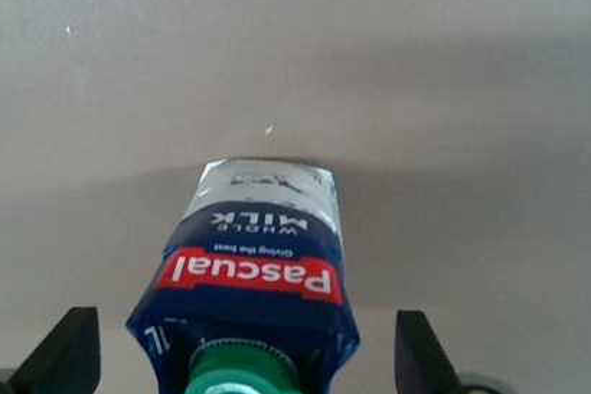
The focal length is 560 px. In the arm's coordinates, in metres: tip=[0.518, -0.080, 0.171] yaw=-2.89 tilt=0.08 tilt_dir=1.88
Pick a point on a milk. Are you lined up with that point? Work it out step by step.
Milk: pixel (251, 341)
Going straight down, the gripper lands at: (246, 347)
Error right in the image ≈ 0.002 m
Error up in the image ≈ 0.008 m
Image right, in the arm's axes = (cos(yaw), sin(yaw)) = (cos(-2.89), sin(-2.89)) = (-0.969, -0.249)
Image up, in the arm's axes = (-sin(yaw), cos(yaw)) = (0.249, -0.969)
Move = error right * image right + error up * image up = 0.002 * (-0.969, -0.249) + 0.008 * (0.249, -0.969) = (0.000, -0.008) m
Goal = tip + move = (0.518, -0.080) + (0.000, -0.008) = (0.518, -0.088) m
Distance to move = sqrt(0.000^2 + (-0.008)^2) = 0.008 m
Lined up (within 0.02 m)? 0.008 < 0.02, so yes
